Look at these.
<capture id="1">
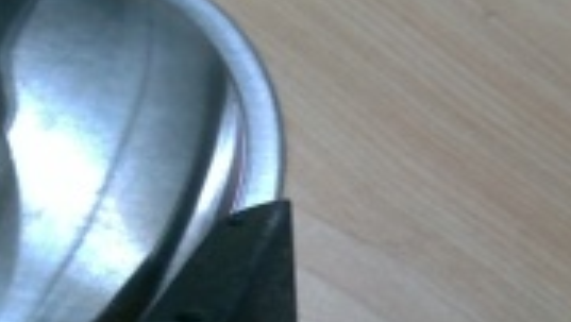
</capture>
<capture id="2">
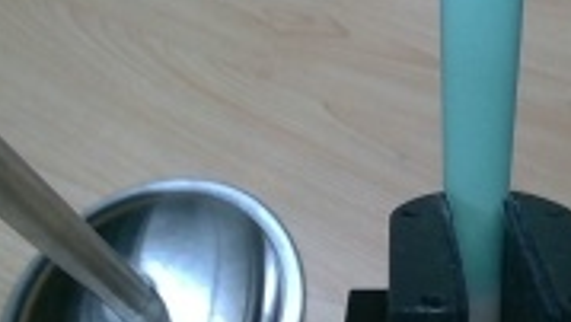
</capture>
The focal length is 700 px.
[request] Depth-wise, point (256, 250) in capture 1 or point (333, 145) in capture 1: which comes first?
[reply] Between point (256, 250) in capture 1 and point (333, 145) in capture 1, the one more in the foreground is point (256, 250) in capture 1.
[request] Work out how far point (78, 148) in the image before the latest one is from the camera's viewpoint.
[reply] The camera depth at point (78, 148) in the image before the latest one is 7.4 inches.
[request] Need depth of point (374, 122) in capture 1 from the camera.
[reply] The z-distance from the camera to point (374, 122) in capture 1 is 7.4 inches.
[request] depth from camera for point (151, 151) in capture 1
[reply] The estimated depth of point (151, 151) in capture 1 from the camera is 7.3 inches.
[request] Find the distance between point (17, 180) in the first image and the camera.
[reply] The depth of point (17, 180) in the first image is 7.2 inches.
